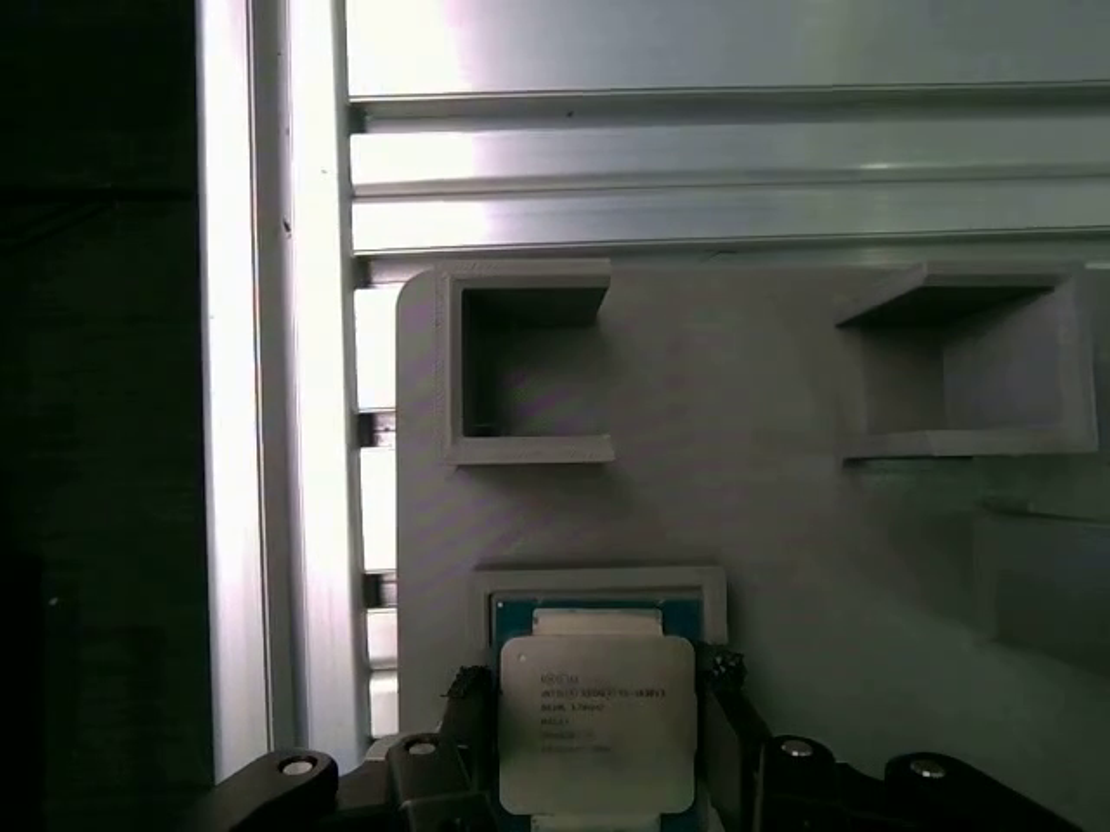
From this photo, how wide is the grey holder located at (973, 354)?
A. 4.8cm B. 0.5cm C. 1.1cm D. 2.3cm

A

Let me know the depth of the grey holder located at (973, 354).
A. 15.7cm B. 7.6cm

A

